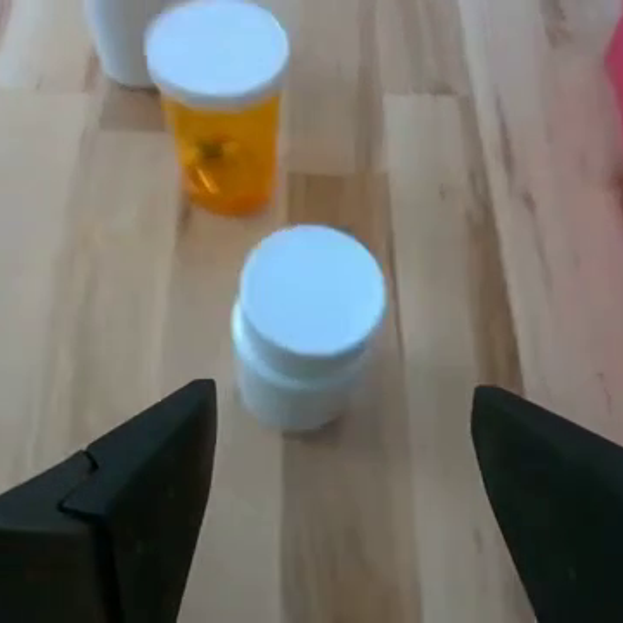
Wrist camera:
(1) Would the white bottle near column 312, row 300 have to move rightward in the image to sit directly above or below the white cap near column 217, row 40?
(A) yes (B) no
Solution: B
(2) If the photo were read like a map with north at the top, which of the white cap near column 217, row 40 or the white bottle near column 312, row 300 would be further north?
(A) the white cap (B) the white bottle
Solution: A
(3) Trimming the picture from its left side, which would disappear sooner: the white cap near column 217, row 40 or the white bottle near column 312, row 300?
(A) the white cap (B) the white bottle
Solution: A
